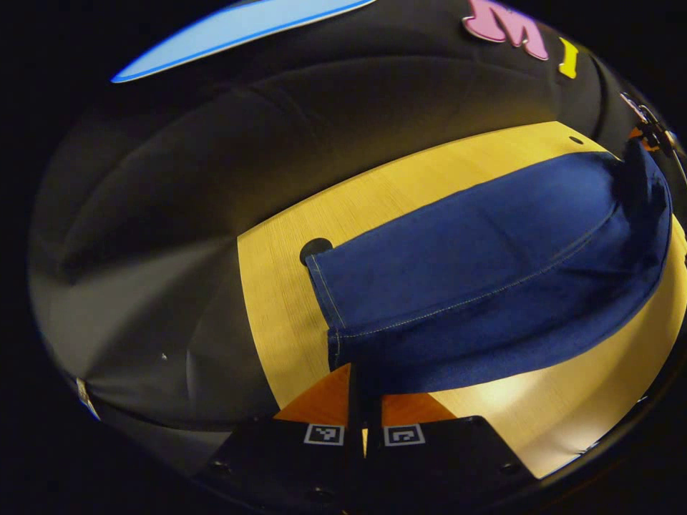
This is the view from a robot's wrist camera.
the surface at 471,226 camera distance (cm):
22.4
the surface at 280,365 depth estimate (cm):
23.6
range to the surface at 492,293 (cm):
18.2
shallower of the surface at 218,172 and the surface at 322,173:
surface at 218,172
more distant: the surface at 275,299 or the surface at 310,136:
surface at 275,299
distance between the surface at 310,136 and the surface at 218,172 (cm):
11.3
